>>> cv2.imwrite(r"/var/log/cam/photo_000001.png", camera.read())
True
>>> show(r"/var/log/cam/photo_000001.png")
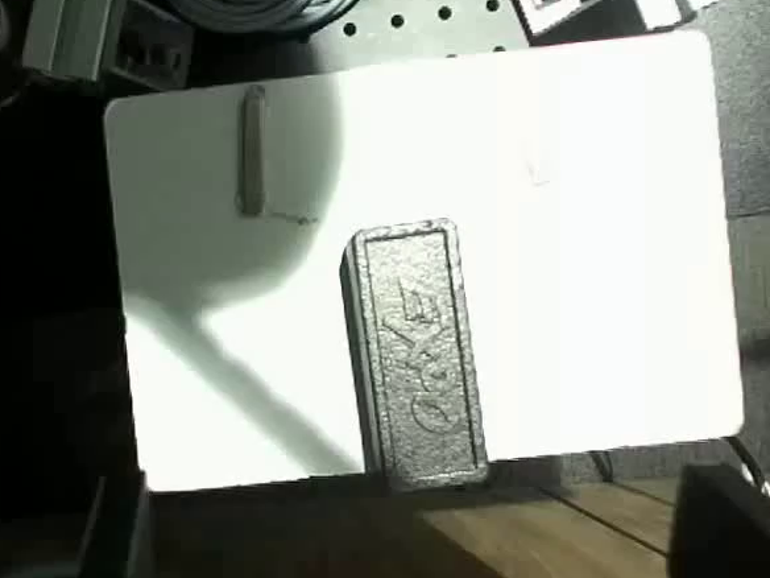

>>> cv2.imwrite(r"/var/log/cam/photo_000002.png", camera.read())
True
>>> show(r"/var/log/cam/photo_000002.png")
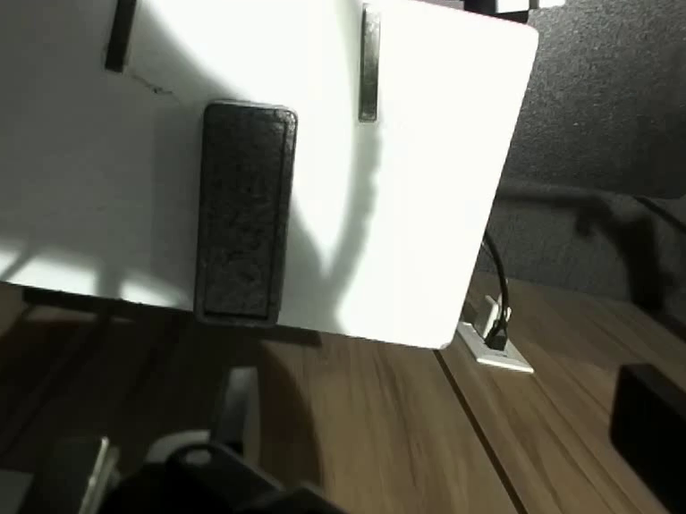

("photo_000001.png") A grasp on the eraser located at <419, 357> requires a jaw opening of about 58 mm.
